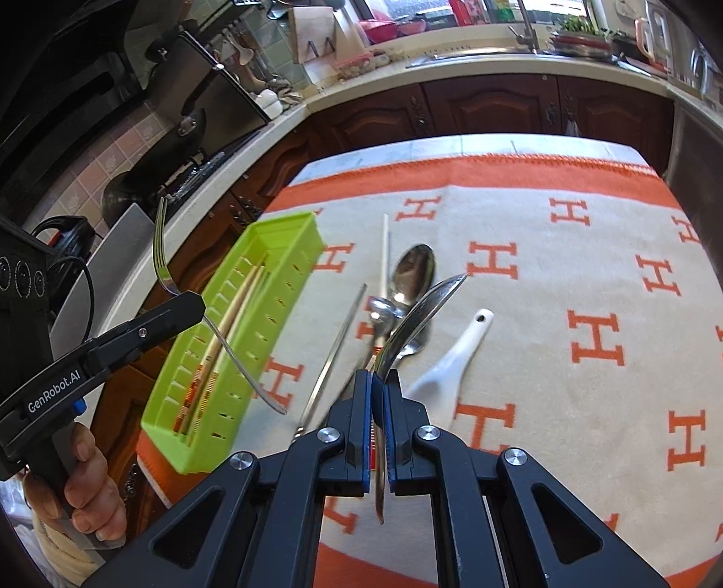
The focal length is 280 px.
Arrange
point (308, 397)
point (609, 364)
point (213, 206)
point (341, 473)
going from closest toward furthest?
point (341, 473) < point (609, 364) < point (308, 397) < point (213, 206)

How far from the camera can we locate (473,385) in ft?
0.583

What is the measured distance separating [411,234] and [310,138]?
68.4 cm

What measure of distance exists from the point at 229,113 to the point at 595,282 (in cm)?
99.5

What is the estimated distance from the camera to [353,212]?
371 mm

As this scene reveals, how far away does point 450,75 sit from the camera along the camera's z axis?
1.772ft

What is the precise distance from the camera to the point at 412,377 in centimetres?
20.0

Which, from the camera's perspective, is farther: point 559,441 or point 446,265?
point 446,265

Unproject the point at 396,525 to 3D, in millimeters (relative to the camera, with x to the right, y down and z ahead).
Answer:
(21, 148, 136)

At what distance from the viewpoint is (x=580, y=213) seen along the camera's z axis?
0.228 meters

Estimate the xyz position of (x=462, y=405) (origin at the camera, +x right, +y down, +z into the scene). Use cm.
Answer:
(6.8, 7.5, 17.2)

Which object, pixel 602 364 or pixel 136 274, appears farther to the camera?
pixel 136 274

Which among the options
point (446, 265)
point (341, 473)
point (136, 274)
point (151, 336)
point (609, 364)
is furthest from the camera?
point (136, 274)

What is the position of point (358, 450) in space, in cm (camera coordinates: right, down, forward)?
(-0.1, 4.5, 7.3)

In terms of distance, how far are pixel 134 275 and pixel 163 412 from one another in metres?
0.282

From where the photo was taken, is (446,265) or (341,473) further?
(446,265)

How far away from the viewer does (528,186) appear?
0.280m

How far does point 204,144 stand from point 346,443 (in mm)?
1145

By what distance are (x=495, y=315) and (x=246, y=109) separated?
0.891m

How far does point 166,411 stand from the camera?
252 mm

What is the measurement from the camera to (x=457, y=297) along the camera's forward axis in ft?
0.750

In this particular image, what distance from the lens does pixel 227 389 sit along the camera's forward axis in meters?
0.221

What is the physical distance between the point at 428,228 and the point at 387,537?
287mm
